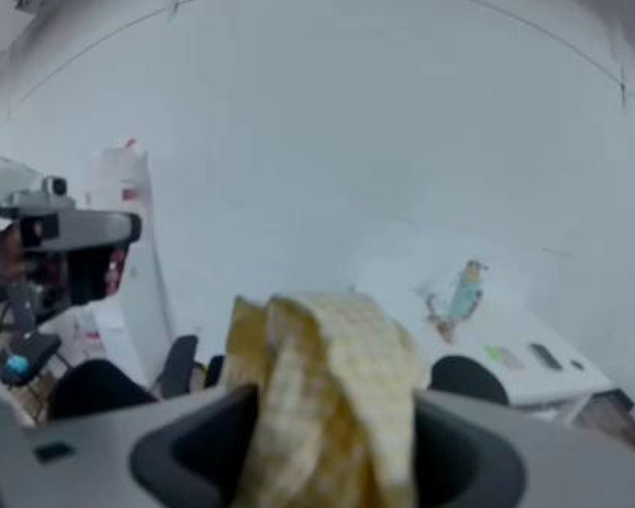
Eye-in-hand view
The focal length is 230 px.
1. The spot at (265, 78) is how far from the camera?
34.2 inches
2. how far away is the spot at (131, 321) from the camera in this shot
38.1 inches
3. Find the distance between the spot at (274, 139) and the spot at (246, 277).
25.6 inches
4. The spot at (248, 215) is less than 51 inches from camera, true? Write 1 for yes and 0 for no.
1
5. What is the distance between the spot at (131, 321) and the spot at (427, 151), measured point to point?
63.6 inches
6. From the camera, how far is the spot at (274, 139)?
36.6 inches
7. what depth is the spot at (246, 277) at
43.2 inches
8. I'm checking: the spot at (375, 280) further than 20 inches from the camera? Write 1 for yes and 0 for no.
1
